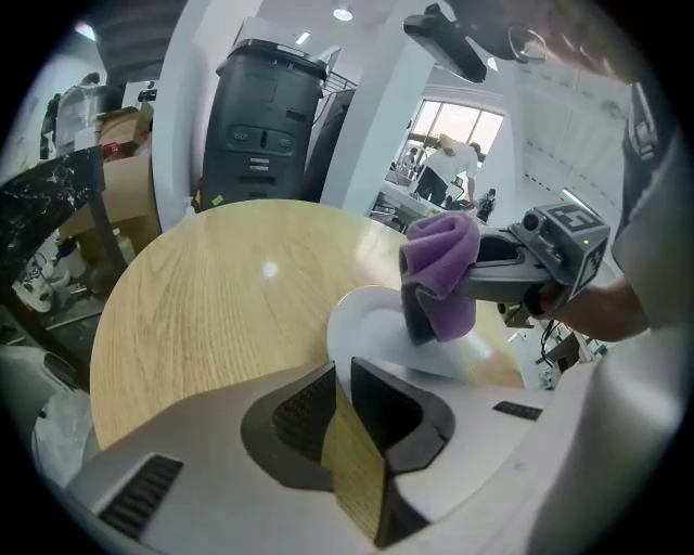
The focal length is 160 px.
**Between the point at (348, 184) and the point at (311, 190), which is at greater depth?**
The point at (311, 190)

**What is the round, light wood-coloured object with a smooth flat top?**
It is a table.

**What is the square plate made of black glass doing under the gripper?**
The plate is round and white.

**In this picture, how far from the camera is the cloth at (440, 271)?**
Approx. 3.8 inches

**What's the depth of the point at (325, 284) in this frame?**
Approx. 7.2 inches

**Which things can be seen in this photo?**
A round wooden table, a white plate, a purple cloth, grippers, a large dark bin, cardboard boxes and people in the background.

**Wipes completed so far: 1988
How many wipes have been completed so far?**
So far, 1988 wipes have been completed.

